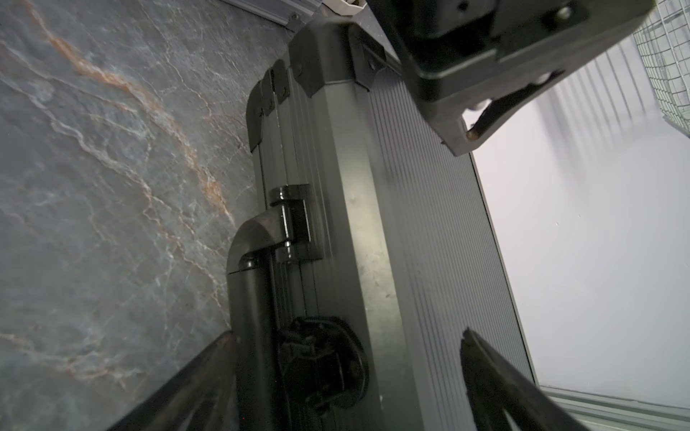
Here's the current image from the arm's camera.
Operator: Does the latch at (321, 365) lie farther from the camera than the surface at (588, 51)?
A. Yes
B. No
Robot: A. Yes
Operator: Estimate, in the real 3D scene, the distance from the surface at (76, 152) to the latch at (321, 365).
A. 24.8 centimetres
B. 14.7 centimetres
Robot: B. 14.7 centimetres
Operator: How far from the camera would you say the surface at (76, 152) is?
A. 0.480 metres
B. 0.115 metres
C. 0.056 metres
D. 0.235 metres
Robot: B. 0.115 metres
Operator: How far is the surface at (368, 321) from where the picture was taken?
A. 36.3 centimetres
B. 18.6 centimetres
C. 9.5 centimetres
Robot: C. 9.5 centimetres
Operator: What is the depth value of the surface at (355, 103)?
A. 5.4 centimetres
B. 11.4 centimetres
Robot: B. 11.4 centimetres
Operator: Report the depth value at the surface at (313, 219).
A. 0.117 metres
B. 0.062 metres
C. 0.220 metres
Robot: A. 0.117 metres
